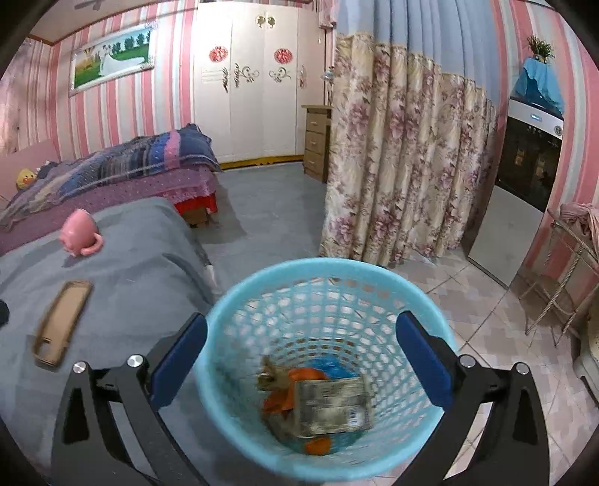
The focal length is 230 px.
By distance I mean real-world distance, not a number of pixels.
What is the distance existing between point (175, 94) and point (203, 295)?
3080mm

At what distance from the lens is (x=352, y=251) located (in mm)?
904

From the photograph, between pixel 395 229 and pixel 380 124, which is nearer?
pixel 380 124

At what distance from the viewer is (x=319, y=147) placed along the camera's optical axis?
1972 mm

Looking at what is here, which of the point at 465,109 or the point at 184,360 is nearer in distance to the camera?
the point at 184,360

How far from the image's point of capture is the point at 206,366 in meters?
0.162

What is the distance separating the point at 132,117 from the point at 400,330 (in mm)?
3383

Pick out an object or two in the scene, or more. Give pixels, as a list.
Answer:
- crumpled printed wrapper [333, 406]
- wire rack [565, 273]
- light blue mesh basket [232, 374]

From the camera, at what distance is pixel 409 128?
2.176 ft

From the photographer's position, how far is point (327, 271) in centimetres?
29.3

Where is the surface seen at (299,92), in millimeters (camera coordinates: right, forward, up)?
(-9, 2321, 1834)

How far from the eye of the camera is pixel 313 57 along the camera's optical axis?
2.125 meters

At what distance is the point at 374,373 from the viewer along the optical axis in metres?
0.311

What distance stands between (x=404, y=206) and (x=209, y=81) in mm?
2319

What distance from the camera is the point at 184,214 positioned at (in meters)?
1.215

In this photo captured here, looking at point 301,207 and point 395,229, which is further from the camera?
point 301,207

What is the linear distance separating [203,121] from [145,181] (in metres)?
1.475

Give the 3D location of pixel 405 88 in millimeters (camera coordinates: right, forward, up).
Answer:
(345, 568, 513)
